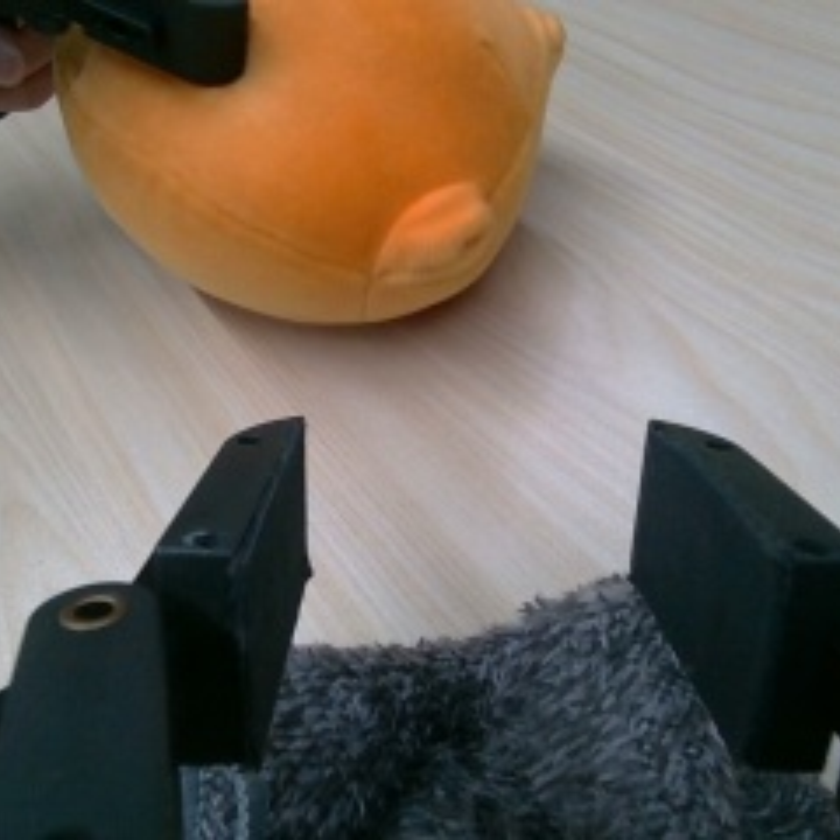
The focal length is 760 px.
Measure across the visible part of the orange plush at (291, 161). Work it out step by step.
True size ≈ 12.5 cm
Edge pixels: (78, 161), (533, 161)
Size in pixels = 533 − 78 = 455 px
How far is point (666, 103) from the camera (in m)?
0.294
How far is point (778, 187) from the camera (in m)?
0.254
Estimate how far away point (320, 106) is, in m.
0.184
